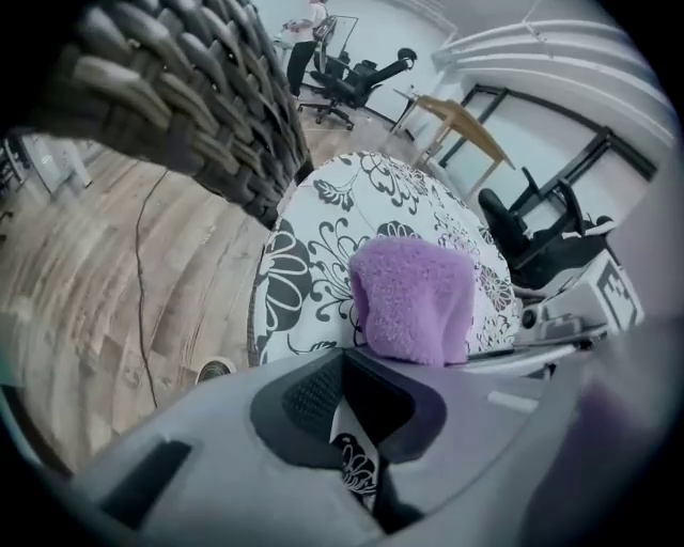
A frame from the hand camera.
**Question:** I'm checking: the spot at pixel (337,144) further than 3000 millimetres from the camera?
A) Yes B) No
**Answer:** B) No

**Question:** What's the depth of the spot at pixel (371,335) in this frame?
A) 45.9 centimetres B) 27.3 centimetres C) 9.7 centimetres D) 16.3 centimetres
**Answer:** C) 9.7 centimetres

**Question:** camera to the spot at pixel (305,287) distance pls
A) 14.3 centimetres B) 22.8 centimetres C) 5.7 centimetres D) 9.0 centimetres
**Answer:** D) 9.0 centimetres

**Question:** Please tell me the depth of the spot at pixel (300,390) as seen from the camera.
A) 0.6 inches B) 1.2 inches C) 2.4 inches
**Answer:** C) 2.4 inches

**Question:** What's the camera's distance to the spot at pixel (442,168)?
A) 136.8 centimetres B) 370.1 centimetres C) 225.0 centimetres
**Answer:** C) 225.0 centimetres

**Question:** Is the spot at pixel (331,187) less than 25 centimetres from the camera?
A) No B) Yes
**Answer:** B) Yes

